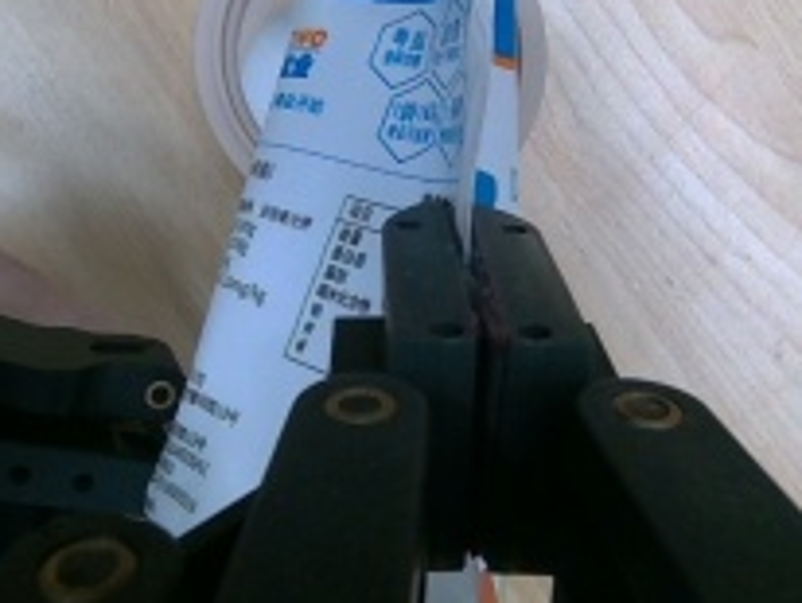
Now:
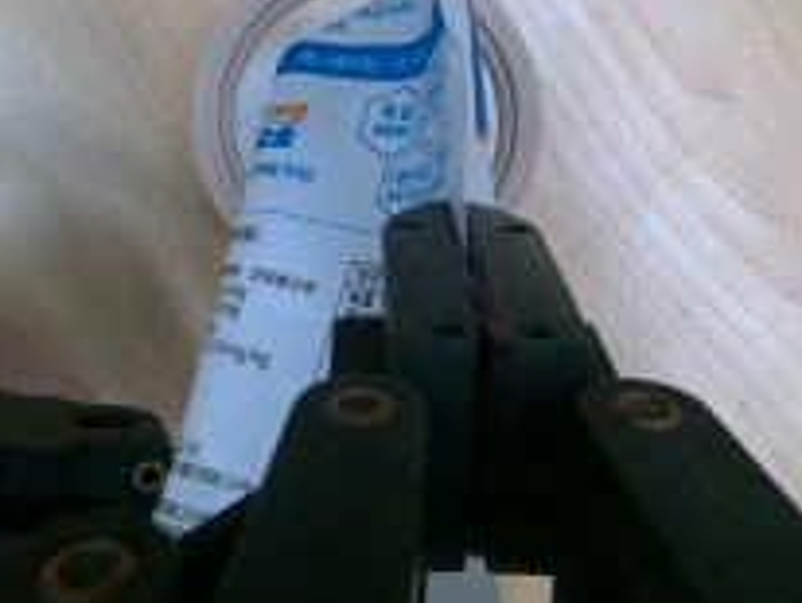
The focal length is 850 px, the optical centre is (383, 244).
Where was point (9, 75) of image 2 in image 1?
[27, 49]
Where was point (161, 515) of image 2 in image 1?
[173, 437]
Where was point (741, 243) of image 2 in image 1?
[769, 188]
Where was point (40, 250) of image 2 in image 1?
[64, 220]
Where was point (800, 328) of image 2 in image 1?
out of view
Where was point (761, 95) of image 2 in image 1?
[783, 36]
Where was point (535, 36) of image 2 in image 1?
out of view
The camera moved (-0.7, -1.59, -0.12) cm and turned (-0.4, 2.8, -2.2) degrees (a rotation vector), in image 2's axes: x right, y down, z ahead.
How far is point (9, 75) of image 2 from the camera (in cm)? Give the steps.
Match in image 1: (27, 49)
Lens distortion: small
Corrected for the turn = (27, 49) rotated by (0.4, -2.8, 2.2) degrees = (-15, 24)
Disparity in y = 24 - 75 = -51 px
Pixels from centre = 24 - 244 = -220 px
Depth = (focal length * move down - pixels from centre * move ahead) / disparity = (850 * (-1.59) - (-220) * (-0.12)) / (-51) = (-1351.5 - 26.4) / (-51) = -1377.9 / (-51) = 27.0 cm
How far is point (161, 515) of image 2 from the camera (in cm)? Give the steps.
Match in image 1: (173, 437)
Lens distortion: small
Corrected for the turn = (173, 437) rotated by (0.4, -2.8, 2.2) degrees = (121, 424)
Disparity in y = 424 - 515 = -91 px
Pixels from centre = 424 - 244 = 180 px
Depth = (focal length * move down - pixels from centre * move ahead) / disparity = (850 * (-1.59) - 180 * (-0.12)) / (-91) = (-1351.5 - (-21.6)) / (-91) = -1329.9 / (-91) = 14.6 cm
